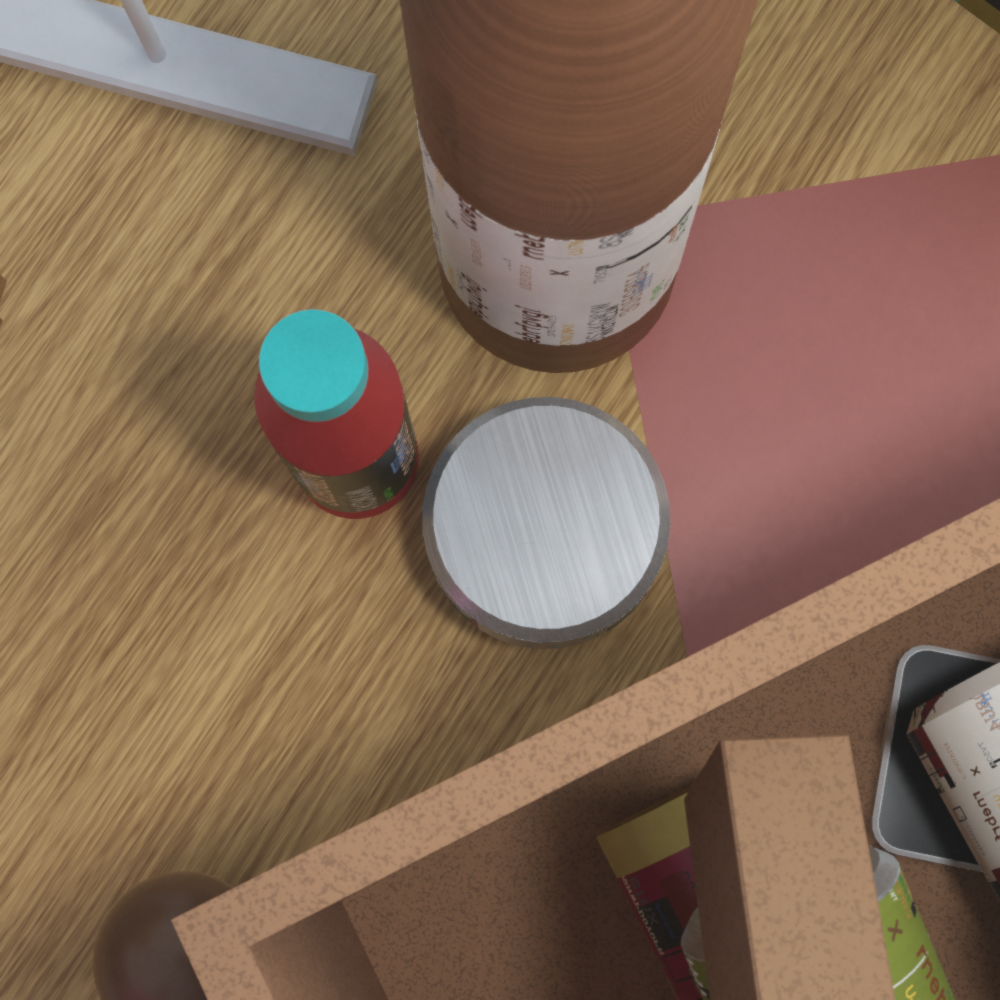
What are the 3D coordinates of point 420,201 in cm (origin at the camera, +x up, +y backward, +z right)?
(11.1, -67.0, -3.0)

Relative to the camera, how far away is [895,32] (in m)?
0.679

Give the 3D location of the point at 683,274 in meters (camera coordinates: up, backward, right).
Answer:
(0.083, -0.664, 0.067)

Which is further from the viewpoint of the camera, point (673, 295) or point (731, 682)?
point (673, 295)

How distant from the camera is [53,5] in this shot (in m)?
0.672

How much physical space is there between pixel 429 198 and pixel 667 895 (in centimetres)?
23.3

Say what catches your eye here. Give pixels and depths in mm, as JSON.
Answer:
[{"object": "can", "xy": [545, 522], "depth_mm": 613}]

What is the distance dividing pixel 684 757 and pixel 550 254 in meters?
0.202

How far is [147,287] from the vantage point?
665mm

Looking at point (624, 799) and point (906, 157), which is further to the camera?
point (906, 157)

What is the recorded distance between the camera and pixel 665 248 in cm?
55.2

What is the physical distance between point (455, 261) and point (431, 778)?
0.183m

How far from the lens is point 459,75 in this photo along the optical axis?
16.79 inches

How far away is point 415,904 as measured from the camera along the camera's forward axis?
2.044 ft

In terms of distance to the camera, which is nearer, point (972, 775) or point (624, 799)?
point (972, 775)

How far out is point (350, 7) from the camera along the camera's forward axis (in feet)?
2.242

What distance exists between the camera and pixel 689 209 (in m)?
0.538

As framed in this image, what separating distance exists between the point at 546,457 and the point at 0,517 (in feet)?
0.657
